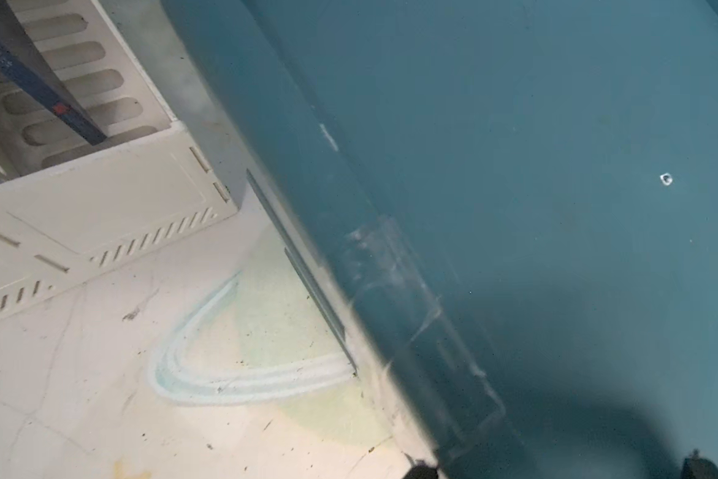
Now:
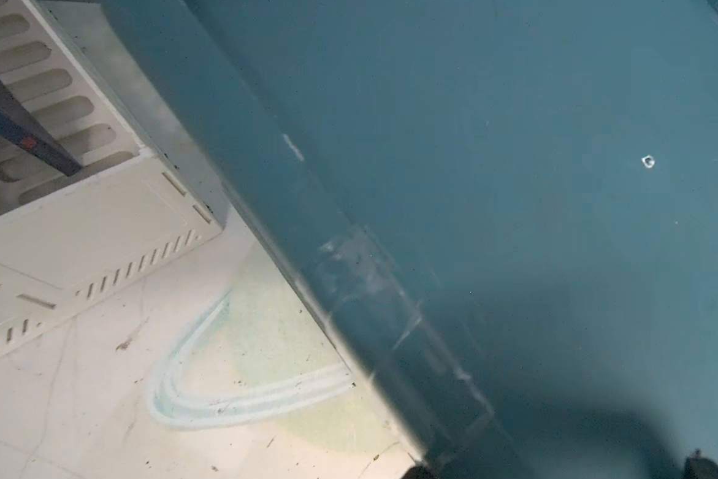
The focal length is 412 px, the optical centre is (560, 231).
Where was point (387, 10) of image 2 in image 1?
[439, 5]
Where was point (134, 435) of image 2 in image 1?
[133, 406]
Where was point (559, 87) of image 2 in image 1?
[592, 91]
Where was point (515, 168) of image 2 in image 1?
[550, 162]
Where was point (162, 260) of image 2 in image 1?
[177, 235]
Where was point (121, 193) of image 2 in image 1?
[148, 163]
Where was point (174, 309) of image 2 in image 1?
[183, 284]
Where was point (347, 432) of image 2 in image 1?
[344, 421]
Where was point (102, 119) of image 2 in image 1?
[130, 94]
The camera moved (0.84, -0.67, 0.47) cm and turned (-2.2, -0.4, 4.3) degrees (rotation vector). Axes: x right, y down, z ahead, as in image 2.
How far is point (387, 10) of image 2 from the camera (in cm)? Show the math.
Match in image 1: (439, 5)
Lens distortion: small, but non-square pixels can throw off triangulation
Depth ≈ 11.7 cm
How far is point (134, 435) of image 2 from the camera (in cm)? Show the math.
Match in image 1: (133, 406)
Lens distortion: small, but non-square pixels can throw off triangulation
Depth ≈ 23.1 cm
